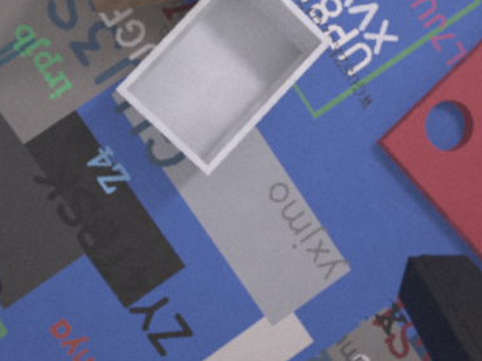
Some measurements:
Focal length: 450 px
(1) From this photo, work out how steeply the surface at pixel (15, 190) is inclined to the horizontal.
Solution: 0°
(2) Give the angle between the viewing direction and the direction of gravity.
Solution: 13°
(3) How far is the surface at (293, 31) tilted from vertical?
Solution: 0°
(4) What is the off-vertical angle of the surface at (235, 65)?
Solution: 90°
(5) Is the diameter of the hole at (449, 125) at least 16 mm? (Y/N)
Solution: Y
